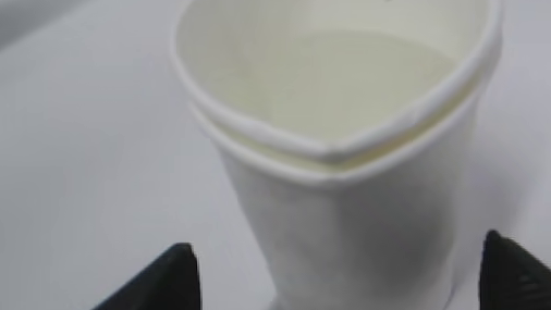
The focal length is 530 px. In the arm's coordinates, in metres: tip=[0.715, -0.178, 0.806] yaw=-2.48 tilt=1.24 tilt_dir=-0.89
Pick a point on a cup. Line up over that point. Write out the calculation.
Cup: at (331, 165)
Going straight down, the gripper lands at: (339, 281)
Offset right in the image ≈ 0.001 m
Offset up in the image ≈ -0.010 m (measured in the arm's xy plane; from this camera angle, the point appears above the landing spot)
Image right, in the arm's axes = (cos(yaw), sin(yaw)) = (cos(-2.48), sin(-2.48)) = (-0.789, -0.614)
Image up, in the arm's axes = (-sin(yaw), cos(yaw)) = (0.614, -0.789)
Move = offset right × image right + offset up × image up = 0.001 × (-0.789, -0.614) + (-0.010) × (0.614, -0.789) = (-0.007, 0.007) m
Goal = tip + move = (0.715, -0.178) + (-0.007, 0.007) = (0.708, -0.171) m
Distance to move = √((-0.007)² + 0.007²) = 0.010 m
Lined up to begin with (within 0.02 m)? 0.010 < 0.02, so yes
